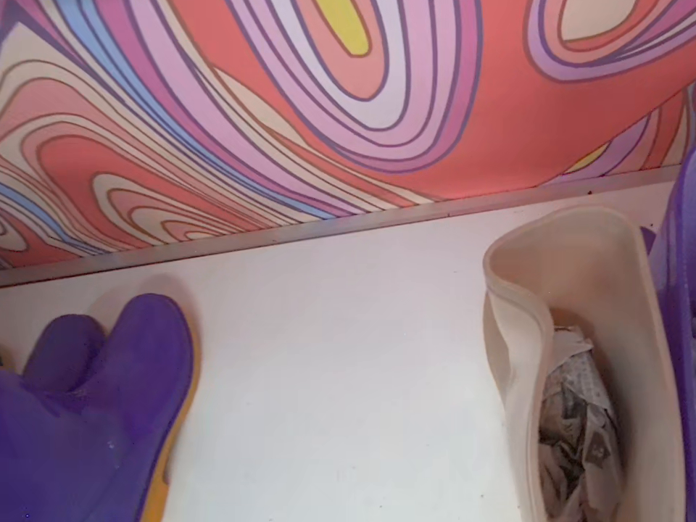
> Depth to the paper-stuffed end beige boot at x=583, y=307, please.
8.9 in
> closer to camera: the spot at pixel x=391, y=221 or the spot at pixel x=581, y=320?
The spot at pixel x=581, y=320
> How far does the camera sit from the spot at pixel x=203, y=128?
20.0 in
